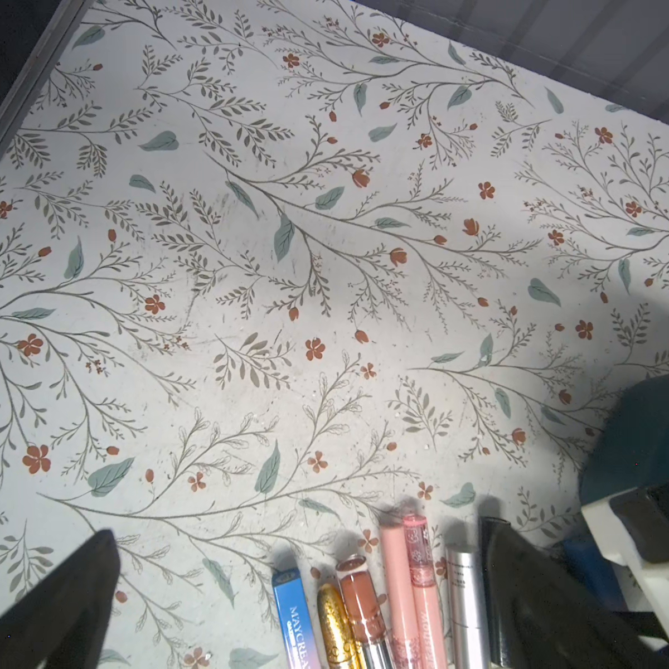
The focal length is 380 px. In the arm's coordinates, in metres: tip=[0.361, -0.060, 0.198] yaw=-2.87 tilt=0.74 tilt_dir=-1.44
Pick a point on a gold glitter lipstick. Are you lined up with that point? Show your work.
Gold glitter lipstick: at (340, 644)
Where the gripper would land if lowered vertically: (269, 478)
Gap right in the image: about 0.046 m
Gap up in the image: about -0.094 m
Image right, in the arm's axes = (cos(yaw), sin(yaw)) = (cos(-2.87), sin(-2.87)) = (-0.963, -0.268)
Image up, in the arm's axes = (-sin(yaw), cos(yaw)) = (0.268, -0.963)
Move = gap right * image right + gap up * image up = 0.046 * (-0.963, -0.268) + (-0.094) * (0.268, -0.963) = (-0.069, 0.078) m
New position = tip + move = (0.361, -0.060) + (-0.069, 0.078) = (0.292, 0.018) m
Length of the move = sqrt((-0.069)^2 + 0.078^2) = 0.104 m
Lined up (within 0.02 m)? 0.104 >= 0.02, so no
